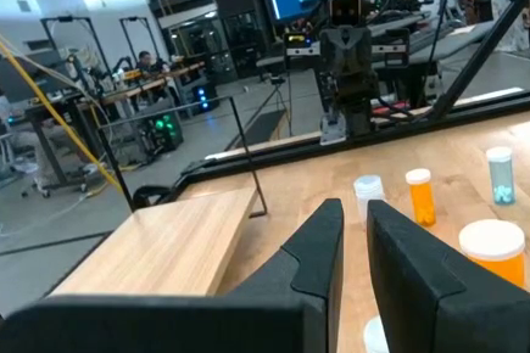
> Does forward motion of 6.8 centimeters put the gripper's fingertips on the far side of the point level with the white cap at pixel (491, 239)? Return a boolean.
False
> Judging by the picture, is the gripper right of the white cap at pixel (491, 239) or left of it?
Left.
